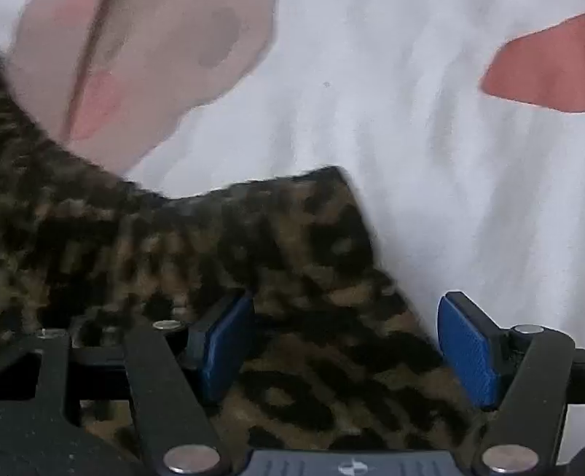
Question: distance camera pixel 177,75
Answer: approx. 24.6 cm

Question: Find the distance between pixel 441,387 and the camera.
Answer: approx. 16.3 cm

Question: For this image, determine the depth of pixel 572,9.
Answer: approx. 21.7 cm

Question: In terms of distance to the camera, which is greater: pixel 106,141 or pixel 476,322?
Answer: pixel 106,141

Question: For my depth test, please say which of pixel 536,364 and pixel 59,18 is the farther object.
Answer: pixel 59,18

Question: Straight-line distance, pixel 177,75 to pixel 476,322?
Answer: approx. 19.2 cm

